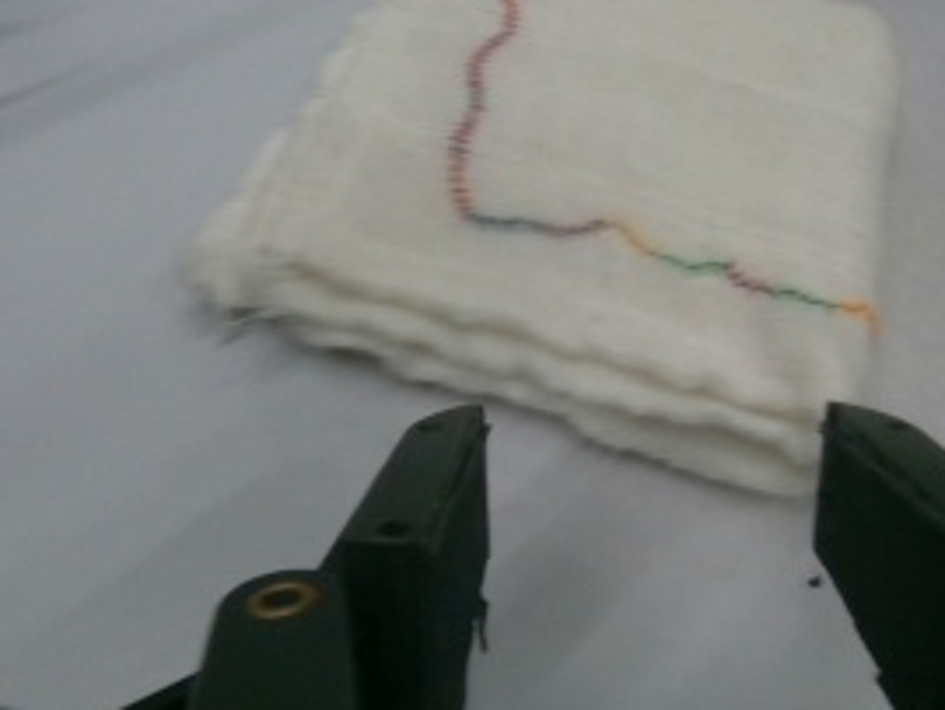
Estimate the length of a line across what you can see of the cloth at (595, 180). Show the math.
Actual size ≈ 13.0 cm
Edge pixels: (317, 92), (874, 270)
Size in the image = √((874 - 317)² + (270 - 92)²) = 585 px
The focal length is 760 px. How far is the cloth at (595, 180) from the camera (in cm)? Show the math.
Distance from the camera = focal length × actual size / size in the image = 760 × 13.0 / 585 = 16.9 cm
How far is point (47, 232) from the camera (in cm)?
16.2
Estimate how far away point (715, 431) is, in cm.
14.8
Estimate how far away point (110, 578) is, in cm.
13.0
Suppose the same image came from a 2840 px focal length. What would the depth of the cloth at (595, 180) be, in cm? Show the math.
Distance from the camera = focal length × actual size / size in the image = 2840 × 13.0 / 585 = 63.1 cm
